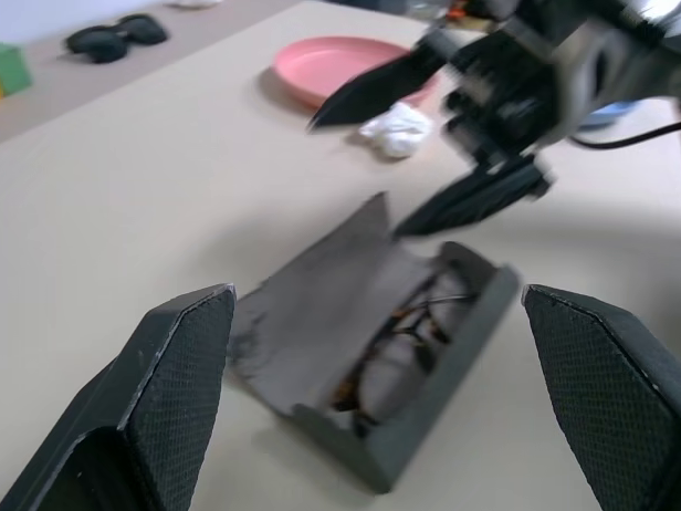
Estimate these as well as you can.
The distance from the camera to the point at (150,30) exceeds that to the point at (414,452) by 38.7 cm.
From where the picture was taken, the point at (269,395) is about 22.2 cm away.
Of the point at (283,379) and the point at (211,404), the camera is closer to the point at (211,404).
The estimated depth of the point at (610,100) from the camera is 22.2 cm.
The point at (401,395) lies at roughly 22.2 cm from the camera.
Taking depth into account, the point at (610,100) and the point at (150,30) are 57.8 cm apart.
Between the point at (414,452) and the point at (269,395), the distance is 7.7 cm.
